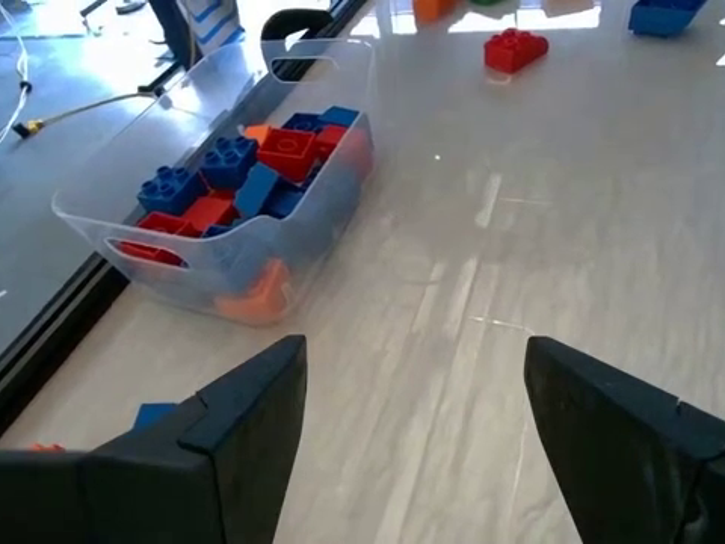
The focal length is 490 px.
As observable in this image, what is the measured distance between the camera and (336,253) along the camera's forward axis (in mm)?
320

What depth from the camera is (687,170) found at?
306 mm

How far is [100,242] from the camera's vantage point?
274 millimetres

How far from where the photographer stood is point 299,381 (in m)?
0.10

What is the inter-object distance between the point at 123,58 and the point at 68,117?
0.63 m

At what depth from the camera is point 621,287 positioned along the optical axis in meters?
0.26

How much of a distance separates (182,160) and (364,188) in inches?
5.40

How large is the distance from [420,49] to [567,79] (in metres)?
0.15

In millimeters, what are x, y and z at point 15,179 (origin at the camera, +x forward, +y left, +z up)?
(2234, 1607, 430)

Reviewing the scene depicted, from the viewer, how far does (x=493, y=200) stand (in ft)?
1.06

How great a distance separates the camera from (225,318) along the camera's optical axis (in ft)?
0.98

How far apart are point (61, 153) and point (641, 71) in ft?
8.43

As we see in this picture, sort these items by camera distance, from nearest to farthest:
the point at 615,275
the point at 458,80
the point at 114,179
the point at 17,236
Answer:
the point at 615,275 < the point at 114,179 < the point at 458,80 < the point at 17,236

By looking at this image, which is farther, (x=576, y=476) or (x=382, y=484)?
(x=382, y=484)

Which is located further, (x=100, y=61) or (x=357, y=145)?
(x=100, y=61)

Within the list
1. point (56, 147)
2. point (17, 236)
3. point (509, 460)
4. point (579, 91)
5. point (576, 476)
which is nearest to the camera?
point (576, 476)

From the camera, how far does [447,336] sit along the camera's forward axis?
26.1 cm

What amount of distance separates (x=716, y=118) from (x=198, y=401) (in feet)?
1.28

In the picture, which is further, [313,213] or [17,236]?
[17,236]

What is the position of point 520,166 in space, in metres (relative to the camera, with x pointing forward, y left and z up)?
(0.339, -0.109, 0.072)

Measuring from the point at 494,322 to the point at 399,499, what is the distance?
0.337ft

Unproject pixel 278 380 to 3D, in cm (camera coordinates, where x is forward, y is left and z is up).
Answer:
(8.4, 1.4, -1.9)

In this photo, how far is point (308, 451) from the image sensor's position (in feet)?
0.77
